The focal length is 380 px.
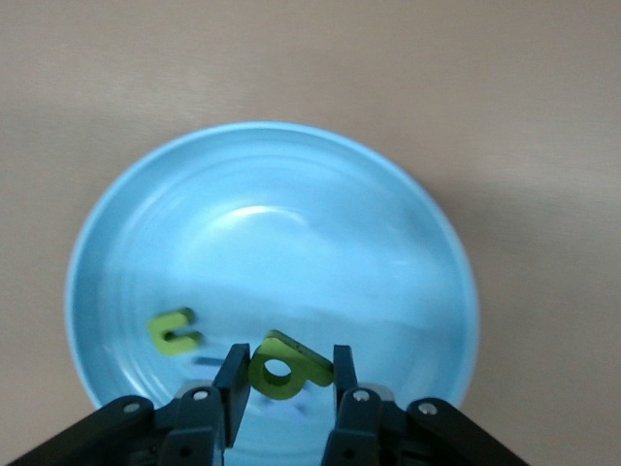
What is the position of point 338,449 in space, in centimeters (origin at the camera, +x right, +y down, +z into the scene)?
(0.6, 4.9, 8.6)

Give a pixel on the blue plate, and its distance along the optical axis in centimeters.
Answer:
[291, 223], 19.4 centimeters

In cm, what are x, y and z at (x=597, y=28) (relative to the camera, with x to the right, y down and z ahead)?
(13.3, -9.8, 17.6)

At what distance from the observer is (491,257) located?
0.197m

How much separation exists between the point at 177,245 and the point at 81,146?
72 mm

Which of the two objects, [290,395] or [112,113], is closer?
[290,395]

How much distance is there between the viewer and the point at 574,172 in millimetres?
187

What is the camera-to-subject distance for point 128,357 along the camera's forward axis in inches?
8.03

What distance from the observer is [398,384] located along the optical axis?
0.202 m

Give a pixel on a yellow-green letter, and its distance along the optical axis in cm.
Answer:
(162, 332), 19.9 cm

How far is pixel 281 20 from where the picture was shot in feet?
0.593

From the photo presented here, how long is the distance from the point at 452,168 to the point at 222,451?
0.159m

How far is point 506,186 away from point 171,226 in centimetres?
17.2

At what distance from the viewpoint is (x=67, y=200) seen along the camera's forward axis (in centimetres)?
20.1

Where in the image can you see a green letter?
[281, 367]

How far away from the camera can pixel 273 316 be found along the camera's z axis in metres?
0.203

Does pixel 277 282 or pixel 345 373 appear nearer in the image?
pixel 345 373

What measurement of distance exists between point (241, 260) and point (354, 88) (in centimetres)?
10.4

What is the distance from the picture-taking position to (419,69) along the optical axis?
182mm
